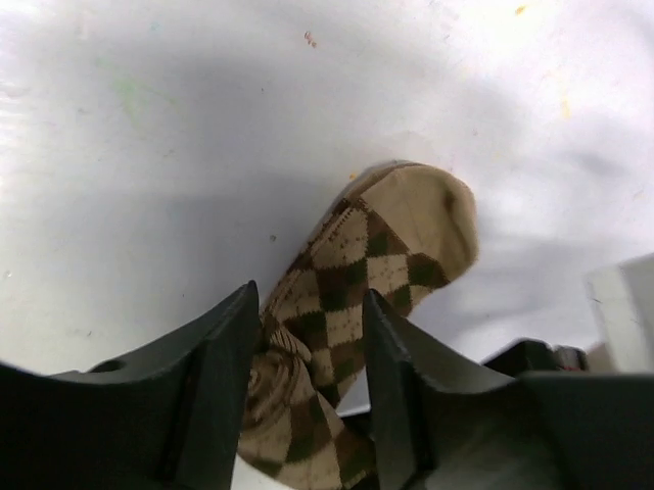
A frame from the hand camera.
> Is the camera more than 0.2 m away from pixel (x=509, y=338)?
Yes.
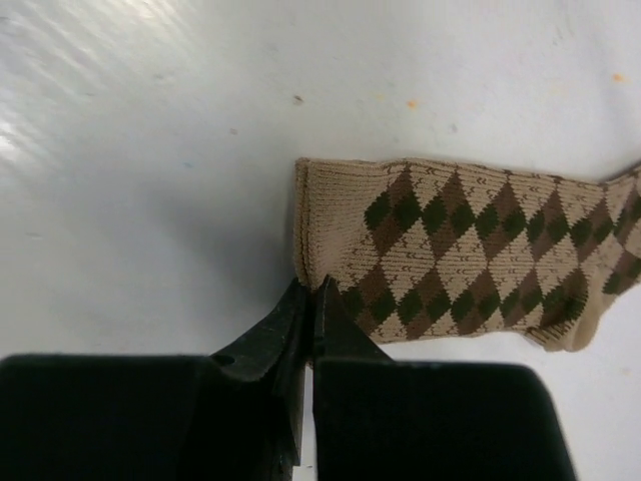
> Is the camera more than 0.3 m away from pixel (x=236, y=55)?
No.
